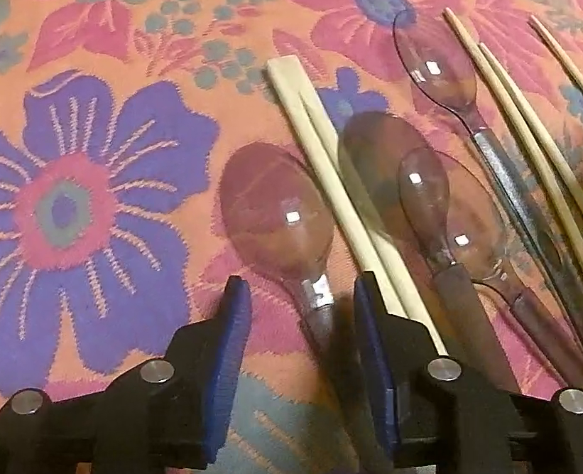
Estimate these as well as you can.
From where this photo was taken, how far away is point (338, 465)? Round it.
Somewhere near 12 centimeters.
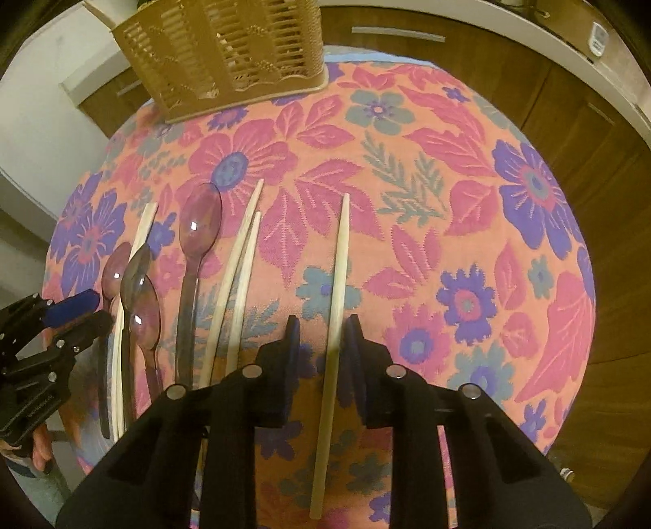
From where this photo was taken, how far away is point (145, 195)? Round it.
Somewhere near 18 centimeters.
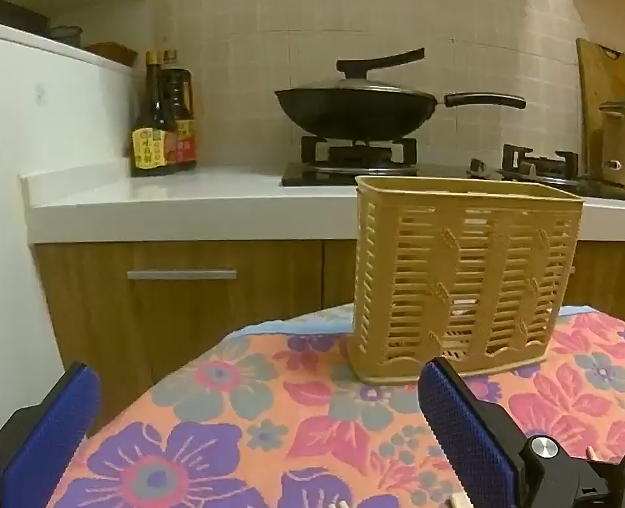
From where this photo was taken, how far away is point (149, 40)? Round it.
Somewhere near 89 centimeters.
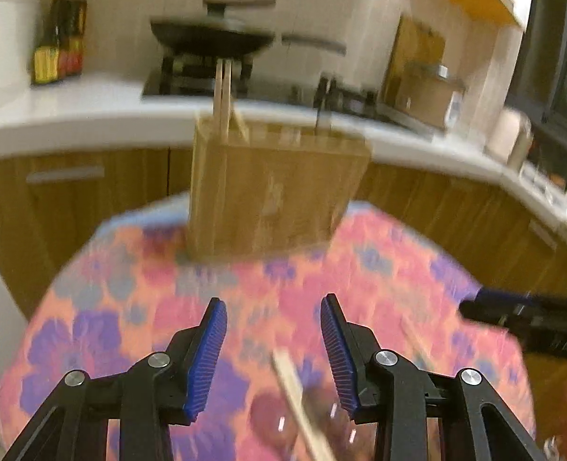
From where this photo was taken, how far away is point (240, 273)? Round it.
Somewhere near 31 centimeters.
